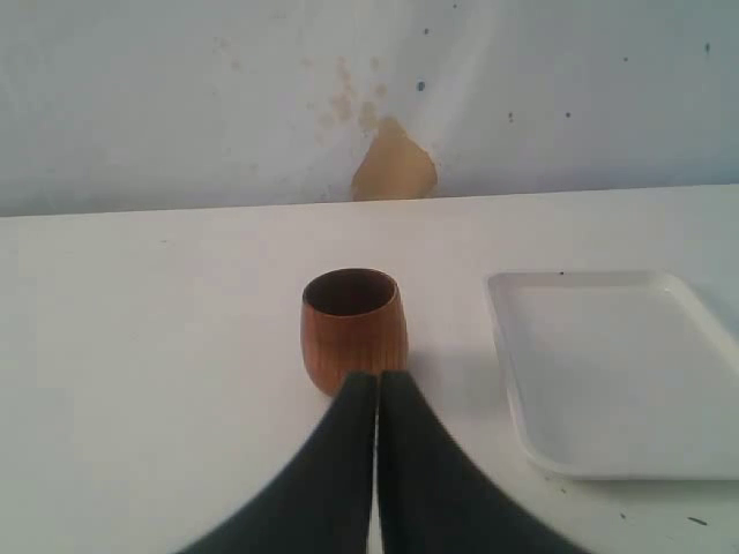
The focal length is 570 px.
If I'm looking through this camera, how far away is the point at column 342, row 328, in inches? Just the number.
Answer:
14.2
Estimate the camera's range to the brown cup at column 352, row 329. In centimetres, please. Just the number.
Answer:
36.0
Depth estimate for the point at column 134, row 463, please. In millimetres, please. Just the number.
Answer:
370
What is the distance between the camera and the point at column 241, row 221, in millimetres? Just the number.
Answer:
721
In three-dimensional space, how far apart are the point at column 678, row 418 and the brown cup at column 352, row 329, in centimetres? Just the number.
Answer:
22.3
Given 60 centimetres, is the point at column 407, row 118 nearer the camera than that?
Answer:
nope
